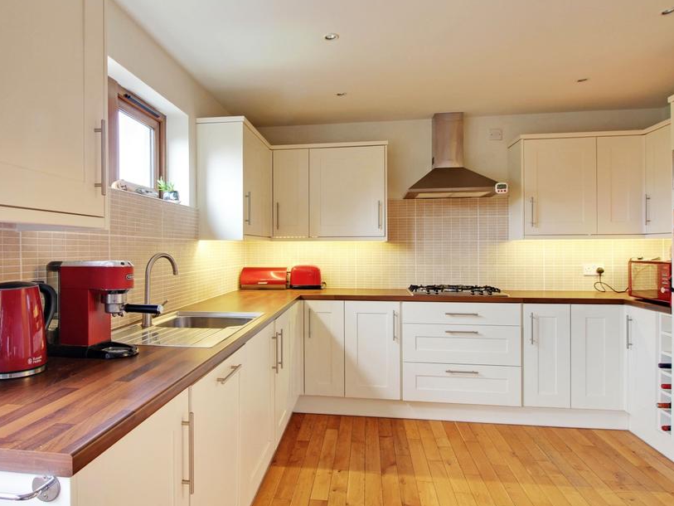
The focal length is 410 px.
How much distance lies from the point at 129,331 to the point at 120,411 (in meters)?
1.00

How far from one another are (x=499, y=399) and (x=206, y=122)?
2.81m

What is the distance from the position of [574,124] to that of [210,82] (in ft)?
9.53

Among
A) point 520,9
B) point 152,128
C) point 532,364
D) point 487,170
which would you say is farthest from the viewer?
point 487,170

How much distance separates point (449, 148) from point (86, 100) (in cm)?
286

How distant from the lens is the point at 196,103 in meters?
2.73

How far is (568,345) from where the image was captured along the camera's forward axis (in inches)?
115

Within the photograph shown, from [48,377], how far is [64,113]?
0.72 meters

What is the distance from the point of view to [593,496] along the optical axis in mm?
2104

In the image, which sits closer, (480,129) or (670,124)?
(670,124)

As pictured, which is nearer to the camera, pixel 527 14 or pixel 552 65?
pixel 527 14

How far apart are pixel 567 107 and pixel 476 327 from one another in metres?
1.92

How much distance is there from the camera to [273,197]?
3.40 meters

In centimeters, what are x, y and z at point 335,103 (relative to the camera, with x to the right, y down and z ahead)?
(-2, -114, 316)

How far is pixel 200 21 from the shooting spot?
2.00 meters

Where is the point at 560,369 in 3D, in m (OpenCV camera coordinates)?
(1.55, 0.82, 2.93)

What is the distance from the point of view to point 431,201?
11.8ft

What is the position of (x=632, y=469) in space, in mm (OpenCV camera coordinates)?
(1668, 1225, 2390)

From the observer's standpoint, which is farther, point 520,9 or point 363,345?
point 363,345

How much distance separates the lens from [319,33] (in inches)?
85.0

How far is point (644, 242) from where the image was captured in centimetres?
339

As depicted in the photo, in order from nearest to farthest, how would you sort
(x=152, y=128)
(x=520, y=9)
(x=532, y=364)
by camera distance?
(x=520, y=9)
(x=152, y=128)
(x=532, y=364)

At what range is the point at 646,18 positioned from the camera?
211 cm
